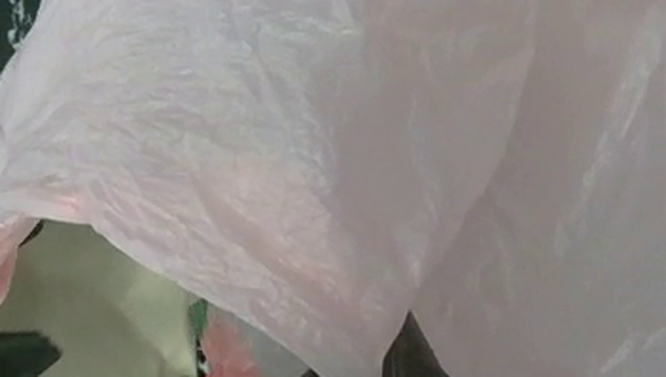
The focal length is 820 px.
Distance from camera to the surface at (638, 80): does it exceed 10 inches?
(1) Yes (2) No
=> 2
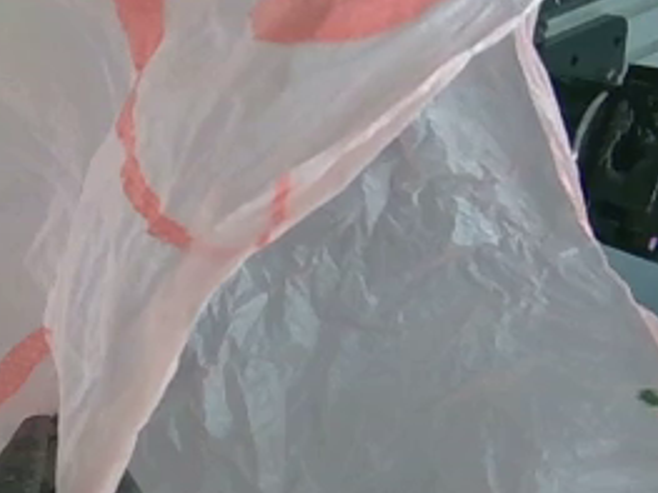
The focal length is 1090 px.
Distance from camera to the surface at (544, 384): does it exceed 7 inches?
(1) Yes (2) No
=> 1
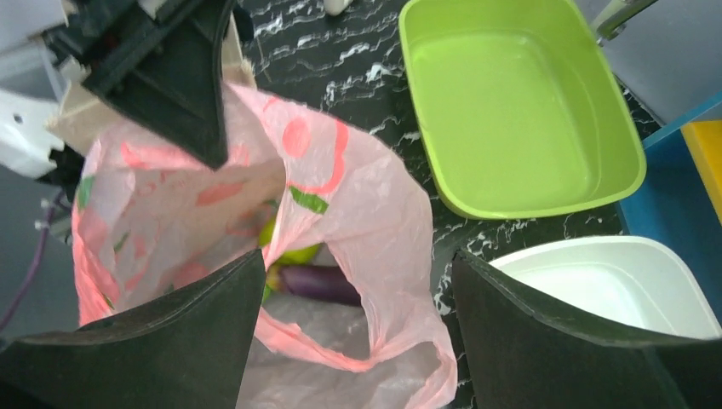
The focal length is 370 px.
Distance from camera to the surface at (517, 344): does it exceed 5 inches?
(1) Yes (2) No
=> 2
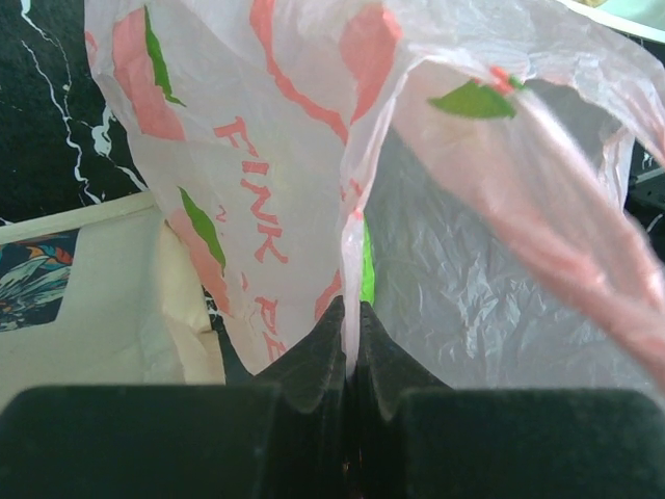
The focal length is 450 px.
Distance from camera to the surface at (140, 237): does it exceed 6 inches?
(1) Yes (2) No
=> 1
